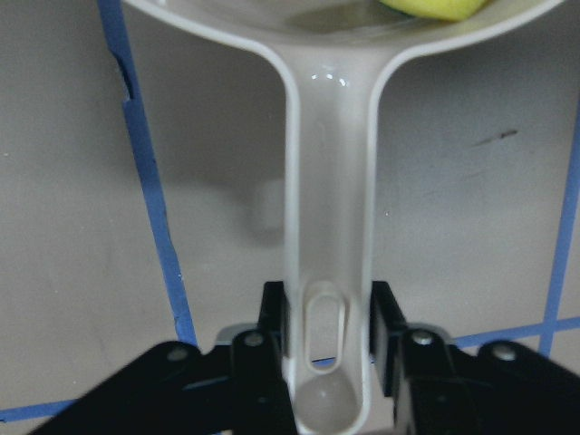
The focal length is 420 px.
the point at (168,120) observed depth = 20.7 cm
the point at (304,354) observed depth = 15.7 cm
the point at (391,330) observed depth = 11.9 cm
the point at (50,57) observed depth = 19.2 cm
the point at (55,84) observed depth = 19.5 cm
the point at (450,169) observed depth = 23.4 cm
